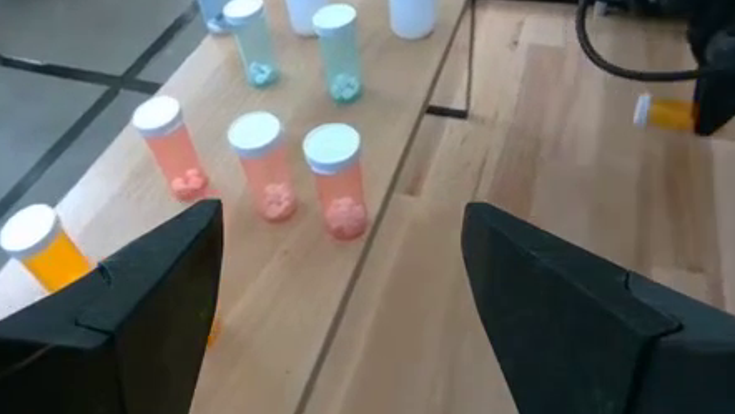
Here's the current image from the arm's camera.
Estimate how far the white-capped pink bottle at (255, 132) sits to the left or right of the gripper tips. In cm, please. Digits only. Positive means right.
-3.5
Should the TCP slide left or right to align with the white-capped orange pill bottle at (37, 243)?
left
how far in front of the tool tip is the white-capped pink bottle at (255, 132), along the approach
In cm, please. Digits only.
15.5
My camera shows the white-capped orange pill bottle at (37, 243); should I move up or down in this frame to point straight at it?
down
Looking at this photo, what's the depth of the white cap at (331, 140) in cm? Digits only.
25.0
After going 7.1 cm forward, am I still short of the white-capped orange pill bottle at (37, 243)?
Yes.
